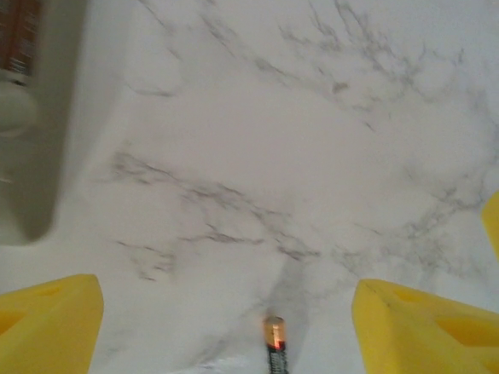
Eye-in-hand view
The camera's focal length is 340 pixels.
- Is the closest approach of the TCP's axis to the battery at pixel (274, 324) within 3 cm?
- No.
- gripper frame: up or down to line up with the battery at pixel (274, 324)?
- Down.
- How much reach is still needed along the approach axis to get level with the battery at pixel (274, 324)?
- About 47 mm.
